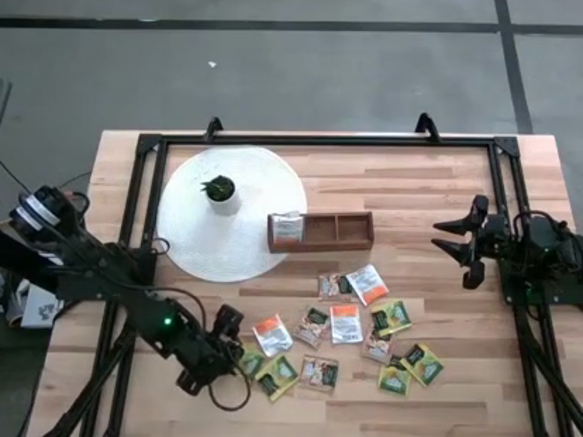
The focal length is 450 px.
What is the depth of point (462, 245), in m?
0.864
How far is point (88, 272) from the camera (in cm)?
66.9
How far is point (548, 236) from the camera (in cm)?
78.3
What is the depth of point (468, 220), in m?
0.885
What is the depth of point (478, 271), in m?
0.826
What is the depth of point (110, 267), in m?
0.687
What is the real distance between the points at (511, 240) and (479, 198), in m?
0.105
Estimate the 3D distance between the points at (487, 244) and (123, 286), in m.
0.649
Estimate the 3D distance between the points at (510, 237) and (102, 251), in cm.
72.0
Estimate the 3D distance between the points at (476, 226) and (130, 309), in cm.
65.5
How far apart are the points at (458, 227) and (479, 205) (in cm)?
6.1
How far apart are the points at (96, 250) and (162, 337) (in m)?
0.194
